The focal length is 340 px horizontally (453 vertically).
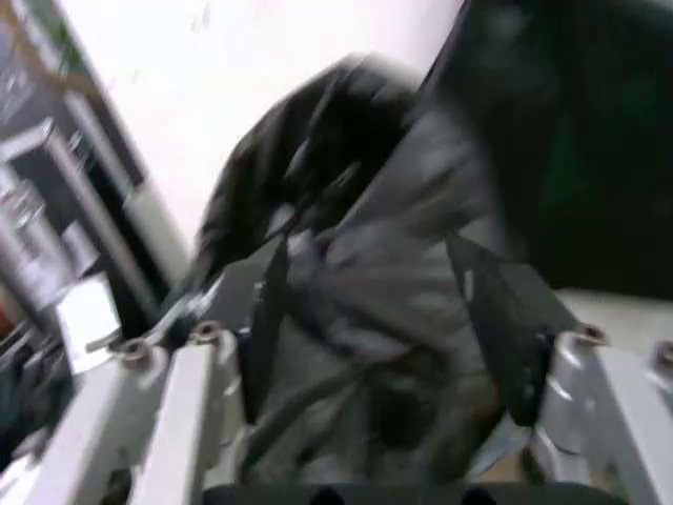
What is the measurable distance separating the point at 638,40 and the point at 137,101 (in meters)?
0.806

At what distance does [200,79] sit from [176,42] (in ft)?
0.198

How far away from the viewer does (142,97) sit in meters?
0.701

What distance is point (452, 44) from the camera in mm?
405

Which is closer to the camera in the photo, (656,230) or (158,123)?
(656,230)

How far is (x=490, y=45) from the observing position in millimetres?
386

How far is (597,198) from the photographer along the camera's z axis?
0.406 meters

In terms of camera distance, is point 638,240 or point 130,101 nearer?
point 638,240

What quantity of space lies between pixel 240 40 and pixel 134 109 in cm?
32.3

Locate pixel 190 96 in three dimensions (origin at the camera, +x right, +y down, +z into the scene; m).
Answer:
(-0.269, -0.226, 0.648)

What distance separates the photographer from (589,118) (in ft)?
1.228

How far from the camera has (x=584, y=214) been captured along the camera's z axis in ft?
1.379

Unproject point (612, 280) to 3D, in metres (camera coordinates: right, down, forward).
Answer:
(0.366, 0.025, 0.443)

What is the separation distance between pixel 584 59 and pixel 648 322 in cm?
31.8

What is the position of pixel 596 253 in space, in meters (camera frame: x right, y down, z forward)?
(0.339, -0.002, 0.435)

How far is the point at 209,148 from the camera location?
2.265ft

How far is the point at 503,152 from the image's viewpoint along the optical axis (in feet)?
1.402

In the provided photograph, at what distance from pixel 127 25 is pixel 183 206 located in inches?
11.53

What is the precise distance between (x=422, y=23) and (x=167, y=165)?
588mm

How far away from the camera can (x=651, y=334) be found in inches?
19.12

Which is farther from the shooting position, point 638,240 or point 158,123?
point 158,123
